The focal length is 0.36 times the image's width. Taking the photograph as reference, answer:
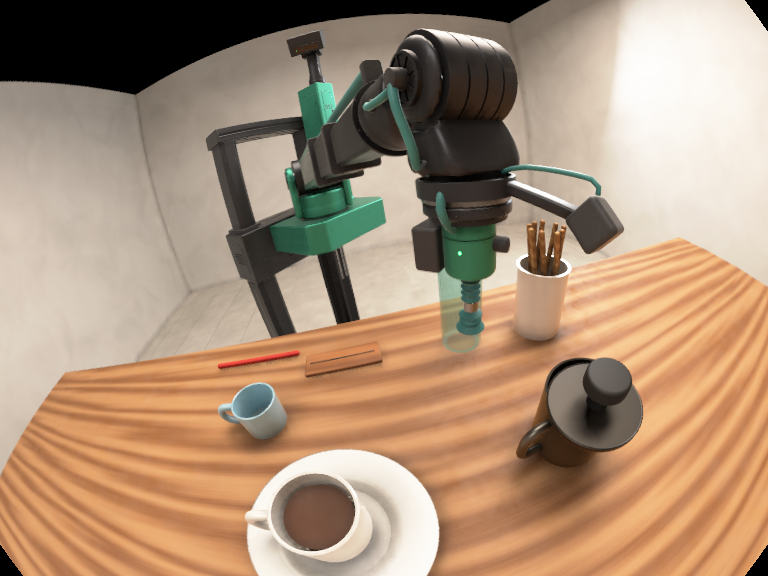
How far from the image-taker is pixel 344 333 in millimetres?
524

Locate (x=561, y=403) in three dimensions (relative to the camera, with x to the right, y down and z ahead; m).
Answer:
(0.164, 0.107, 0.206)

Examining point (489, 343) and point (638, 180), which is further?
point (638, 180)

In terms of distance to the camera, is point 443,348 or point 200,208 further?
point 200,208

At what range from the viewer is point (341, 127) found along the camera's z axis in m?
0.297

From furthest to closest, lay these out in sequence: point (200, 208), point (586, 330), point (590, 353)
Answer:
1. point (200, 208)
2. point (586, 330)
3. point (590, 353)

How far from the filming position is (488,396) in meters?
0.338

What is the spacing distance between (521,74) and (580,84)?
3.286 feet

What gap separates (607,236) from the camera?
0.106 meters

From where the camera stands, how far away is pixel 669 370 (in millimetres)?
260

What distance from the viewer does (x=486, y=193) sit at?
14.6cm

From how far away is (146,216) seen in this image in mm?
2232

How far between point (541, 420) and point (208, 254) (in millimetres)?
3493

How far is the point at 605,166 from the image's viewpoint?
1810 millimetres

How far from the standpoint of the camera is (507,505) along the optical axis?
20.2cm

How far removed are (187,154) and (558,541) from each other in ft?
11.852

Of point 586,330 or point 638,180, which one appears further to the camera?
point 638,180

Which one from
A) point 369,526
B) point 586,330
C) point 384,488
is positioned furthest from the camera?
point 586,330

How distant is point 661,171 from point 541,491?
8.091 ft

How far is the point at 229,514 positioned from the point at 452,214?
0.391m

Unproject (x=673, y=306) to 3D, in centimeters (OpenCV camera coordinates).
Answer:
(63.1, 4.0, 36.9)

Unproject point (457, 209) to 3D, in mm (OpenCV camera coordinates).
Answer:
(44, -47, 158)

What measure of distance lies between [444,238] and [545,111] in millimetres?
3375
